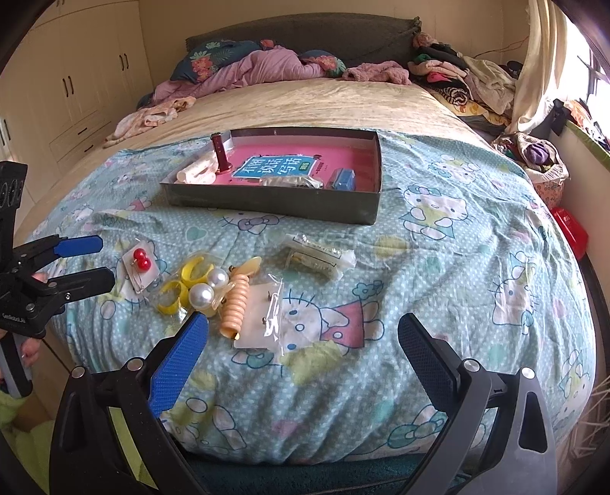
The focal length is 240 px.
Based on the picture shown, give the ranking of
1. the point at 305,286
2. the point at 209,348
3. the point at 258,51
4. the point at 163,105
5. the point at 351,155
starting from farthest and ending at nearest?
the point at 258,51, the point at 163,105, the point at 351,155, the point at 305,286, the point at 209,348

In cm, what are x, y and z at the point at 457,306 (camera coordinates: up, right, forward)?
(-5.2, 13.6, 17.3)

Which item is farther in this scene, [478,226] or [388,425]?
[478,226]

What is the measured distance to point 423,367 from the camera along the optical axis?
0.080m

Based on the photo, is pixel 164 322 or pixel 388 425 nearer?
pixel 388 425

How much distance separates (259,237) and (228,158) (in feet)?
0.778

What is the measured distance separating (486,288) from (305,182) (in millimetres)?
228

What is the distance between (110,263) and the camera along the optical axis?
23.3 cm

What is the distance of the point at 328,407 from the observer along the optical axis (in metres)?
0.140

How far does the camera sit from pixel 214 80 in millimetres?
1156

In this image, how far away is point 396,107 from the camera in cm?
66.6

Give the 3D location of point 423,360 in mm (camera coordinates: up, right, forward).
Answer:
(-47, 49, 81)

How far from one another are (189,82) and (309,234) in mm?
1502

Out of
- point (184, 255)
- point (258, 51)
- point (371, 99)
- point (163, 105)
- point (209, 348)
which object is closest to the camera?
point (209, 348)

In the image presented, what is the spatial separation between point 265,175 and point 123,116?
266.3 centimetres

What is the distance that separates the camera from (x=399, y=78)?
3.468ft

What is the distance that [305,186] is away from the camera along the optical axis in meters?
0.261

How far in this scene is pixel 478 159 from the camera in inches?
14.67

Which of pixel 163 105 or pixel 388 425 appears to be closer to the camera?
pixel 388 425

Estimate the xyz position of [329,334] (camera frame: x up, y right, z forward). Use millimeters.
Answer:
(-68, 19, 176)

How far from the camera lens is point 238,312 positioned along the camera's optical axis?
0.582 feet

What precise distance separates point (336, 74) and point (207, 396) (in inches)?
65.70

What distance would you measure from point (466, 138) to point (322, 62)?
1157 millimetres
